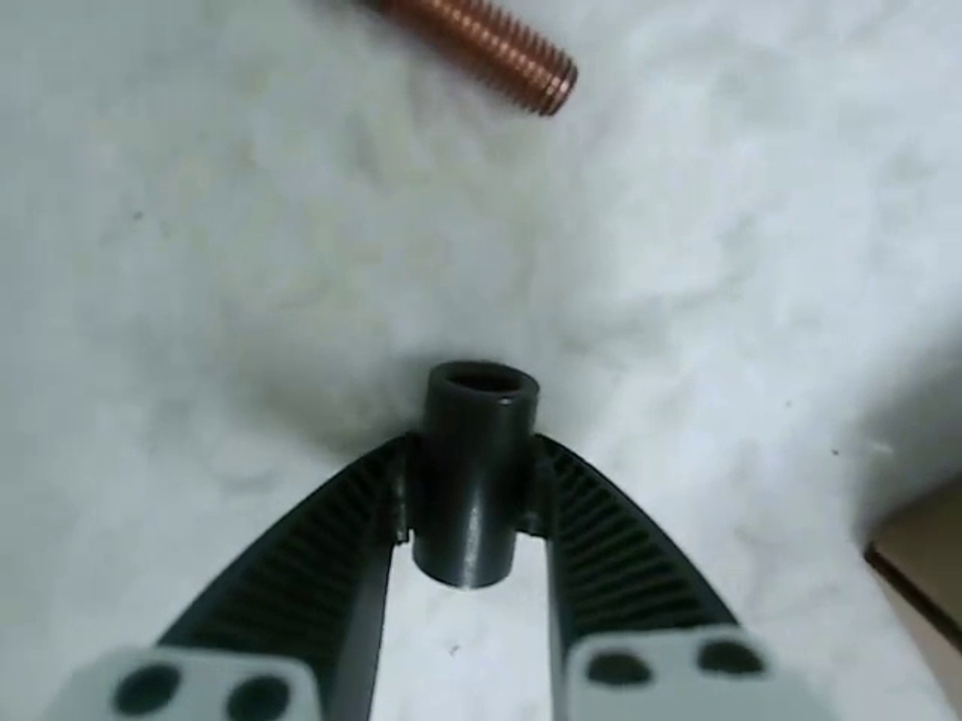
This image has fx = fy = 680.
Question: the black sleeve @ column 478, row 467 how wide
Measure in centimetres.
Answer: 2.1 cm

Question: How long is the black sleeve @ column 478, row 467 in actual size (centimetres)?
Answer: 3.9 cm

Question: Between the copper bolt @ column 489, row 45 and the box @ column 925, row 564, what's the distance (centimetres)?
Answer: 12.1 cm

